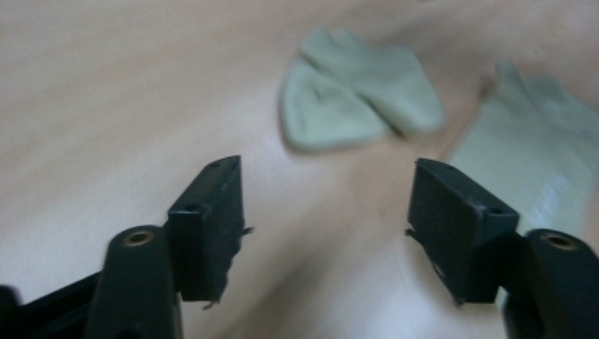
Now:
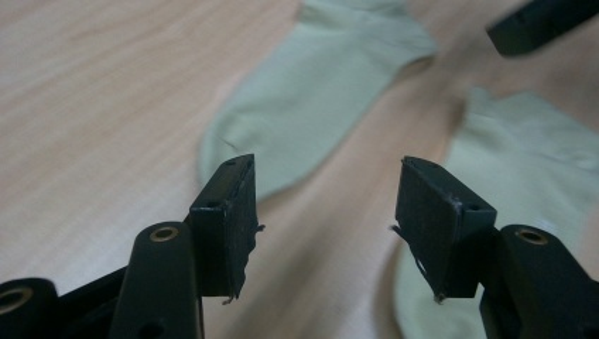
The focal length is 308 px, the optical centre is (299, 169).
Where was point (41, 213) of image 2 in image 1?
[127, 97]
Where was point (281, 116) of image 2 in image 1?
[335, 62]
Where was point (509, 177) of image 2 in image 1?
[525, 138]
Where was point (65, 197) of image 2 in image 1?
[148, 88]
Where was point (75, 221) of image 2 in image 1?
[155, 107]
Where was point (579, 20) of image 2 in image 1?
moved
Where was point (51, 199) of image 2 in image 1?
[136, 88]
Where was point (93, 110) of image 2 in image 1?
[176, 31]
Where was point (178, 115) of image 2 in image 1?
[248, 46]
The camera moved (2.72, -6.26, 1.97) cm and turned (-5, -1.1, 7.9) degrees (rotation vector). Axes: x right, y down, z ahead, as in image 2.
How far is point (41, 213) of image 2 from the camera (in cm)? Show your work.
Same point in image 1: (127, 97)
Lens distortion: small
With the camera's turn undone = (127, 97) rotated by (5, 1.1, -7.9) degrees = (121, 94)
Parallax in y = 94 - 213 = -119 px
Pixels from centre = 94 - 169 = -75 px
Depth = (focal length * move down - pixels from centre * move ahead) / parallax = (308 * (-6.26) - (-75) * 1.97) / (-119) = (-1928.08 - (-147.75)) / (-119) = -1780.33 / (-119) = 15.0 cm
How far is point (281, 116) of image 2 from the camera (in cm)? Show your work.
Same point in image 1: (335, 62)
Lens distortion: small
With the camera's turn undone = (335, 62) rotated by (5, 1.1, -7.9) degrees = (325, 26)
Parallax in y = 26 - 116 = -90 px
Pixels from centre = 26 - 169 = -143 px
Depth = (focal length * move down - pixels from centre * move ahead) / parallax = (308 * (-6.26) - (-143) * 1.97) / (-90) = (-1928.08 - (-281.71)) / (-90) = -1646.37 / (-90) = 18.3 cm
